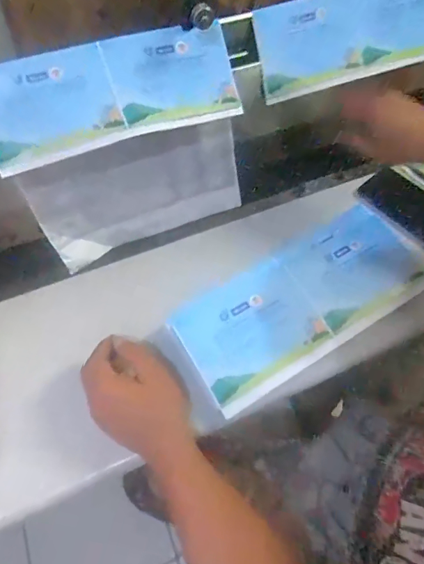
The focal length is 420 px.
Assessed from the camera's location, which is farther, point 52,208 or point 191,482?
point 52,208

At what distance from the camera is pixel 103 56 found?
1.571 ft

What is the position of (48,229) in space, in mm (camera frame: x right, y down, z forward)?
(-221, -72, 580)

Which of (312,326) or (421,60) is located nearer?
(312,326)

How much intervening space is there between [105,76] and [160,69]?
6.6 centimetres

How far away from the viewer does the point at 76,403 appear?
46.3 centimetres

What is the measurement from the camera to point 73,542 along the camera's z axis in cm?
100.5

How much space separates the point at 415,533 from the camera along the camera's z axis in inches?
13.61

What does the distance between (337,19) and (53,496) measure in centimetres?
65.7

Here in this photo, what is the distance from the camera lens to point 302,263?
0.51 metres

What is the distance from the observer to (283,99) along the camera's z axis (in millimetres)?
575

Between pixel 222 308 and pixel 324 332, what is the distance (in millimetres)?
120

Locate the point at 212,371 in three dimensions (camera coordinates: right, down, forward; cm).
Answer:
(0.1, 9.6, 45.3)

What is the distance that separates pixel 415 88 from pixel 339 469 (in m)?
0.58

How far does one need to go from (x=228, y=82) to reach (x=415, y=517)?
0.51 meters

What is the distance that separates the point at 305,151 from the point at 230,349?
39.7 cm

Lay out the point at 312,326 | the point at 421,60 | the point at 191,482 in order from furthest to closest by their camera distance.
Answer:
the point at 421,60 > the point at 312,326 > the point at 191,482

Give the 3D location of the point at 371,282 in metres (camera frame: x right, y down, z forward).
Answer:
(0.196, 0.001, 0.506)

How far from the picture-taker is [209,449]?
557 millimetres

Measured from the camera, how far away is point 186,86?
0.51 m

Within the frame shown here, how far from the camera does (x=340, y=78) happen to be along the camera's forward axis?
57.8cm

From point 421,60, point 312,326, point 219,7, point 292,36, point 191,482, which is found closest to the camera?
point 191,482

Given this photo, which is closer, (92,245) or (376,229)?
(376,229)
